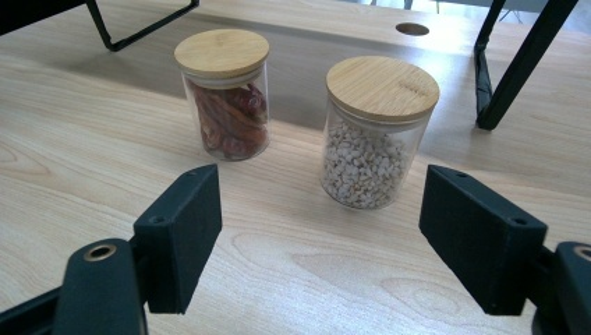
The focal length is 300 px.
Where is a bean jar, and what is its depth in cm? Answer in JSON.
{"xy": [377, 131], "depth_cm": 17.2}
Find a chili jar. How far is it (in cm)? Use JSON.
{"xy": [227, 95], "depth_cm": 21.3}
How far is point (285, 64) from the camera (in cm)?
37.9
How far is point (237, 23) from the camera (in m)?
0.47
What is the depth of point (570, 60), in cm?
38.3
